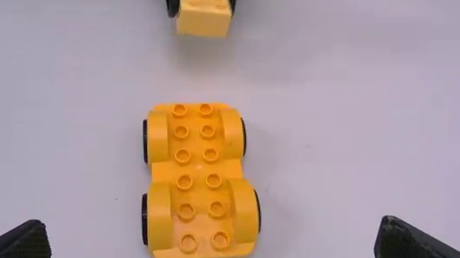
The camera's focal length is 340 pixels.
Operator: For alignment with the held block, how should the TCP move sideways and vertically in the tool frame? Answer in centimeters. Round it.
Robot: left: 0 cm and up: 3 cm
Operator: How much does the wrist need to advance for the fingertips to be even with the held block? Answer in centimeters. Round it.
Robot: 14 cm
